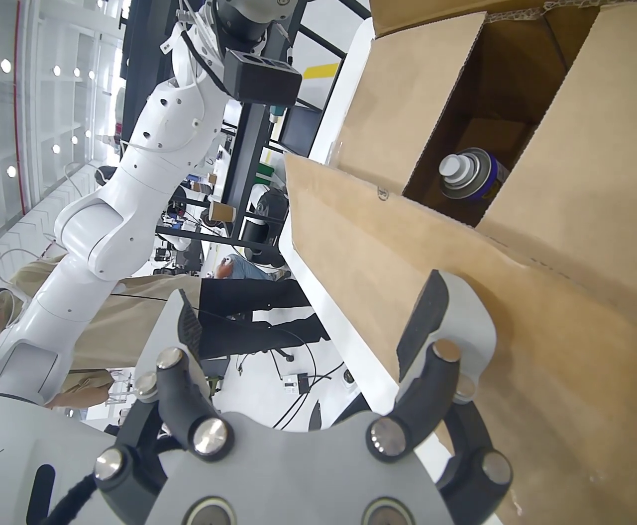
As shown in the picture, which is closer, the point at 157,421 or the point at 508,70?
the point at 157,421

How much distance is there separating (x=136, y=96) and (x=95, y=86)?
4958mm

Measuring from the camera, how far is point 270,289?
1069 millimetres

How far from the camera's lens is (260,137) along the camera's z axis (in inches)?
27.77

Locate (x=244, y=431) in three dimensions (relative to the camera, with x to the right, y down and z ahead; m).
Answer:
(-0.016, 0.041, 0.058)

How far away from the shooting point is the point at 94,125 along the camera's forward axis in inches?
149.68

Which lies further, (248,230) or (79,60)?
(79,60)

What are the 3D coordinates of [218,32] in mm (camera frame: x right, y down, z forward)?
(-95, -244, 229)

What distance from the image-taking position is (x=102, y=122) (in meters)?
3.808

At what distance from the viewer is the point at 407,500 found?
0.046 metres

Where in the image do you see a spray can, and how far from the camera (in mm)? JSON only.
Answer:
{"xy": [468, 172], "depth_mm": 171}

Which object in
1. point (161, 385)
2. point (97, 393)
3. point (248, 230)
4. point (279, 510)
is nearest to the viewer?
point (279, 510)

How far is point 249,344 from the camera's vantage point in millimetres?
1013

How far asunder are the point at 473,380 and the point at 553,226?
0.083 metres

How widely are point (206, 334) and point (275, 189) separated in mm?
975

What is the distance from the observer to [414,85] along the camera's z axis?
6.72 inches

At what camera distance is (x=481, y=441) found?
6.6cm

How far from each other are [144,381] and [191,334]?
2.3 cm
